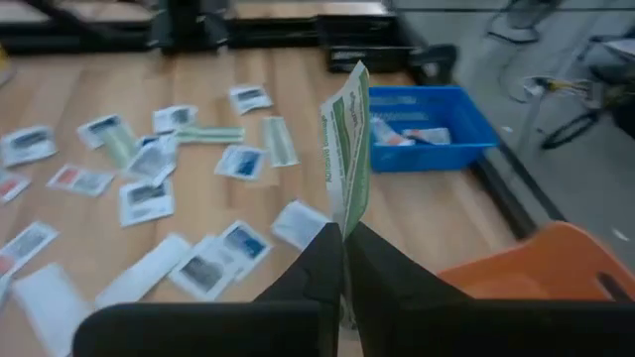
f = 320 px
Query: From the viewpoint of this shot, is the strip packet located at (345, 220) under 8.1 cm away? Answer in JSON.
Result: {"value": false}
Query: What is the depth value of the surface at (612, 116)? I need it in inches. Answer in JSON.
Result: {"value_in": 74.5}
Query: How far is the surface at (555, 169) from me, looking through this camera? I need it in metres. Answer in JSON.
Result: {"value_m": 1.621}
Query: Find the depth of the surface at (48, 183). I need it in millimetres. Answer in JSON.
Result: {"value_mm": 353}
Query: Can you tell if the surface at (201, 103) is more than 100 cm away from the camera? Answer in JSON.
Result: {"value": false}
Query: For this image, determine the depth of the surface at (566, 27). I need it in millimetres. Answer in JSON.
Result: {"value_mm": 2709}
